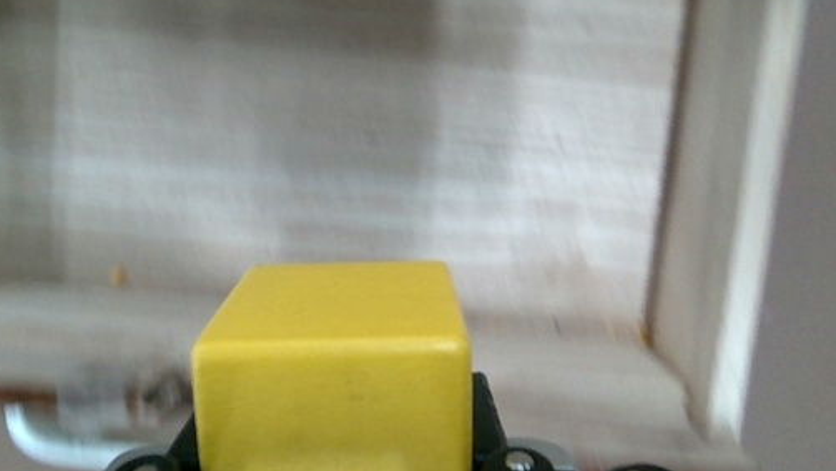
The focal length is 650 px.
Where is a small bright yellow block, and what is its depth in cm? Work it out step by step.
Pixel: (333, 368)
Edge pixels: (196, 415), (471, 415)
Apparent span = 471 - 196 = 275 px
Actual span ~ 5.0 cm
Depth = focal length * actual span / apparent span = 650 * 5.0 / 275 = 11.8 cm
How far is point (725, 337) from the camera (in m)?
0.221
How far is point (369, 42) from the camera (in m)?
0.277
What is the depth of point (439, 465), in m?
0.117
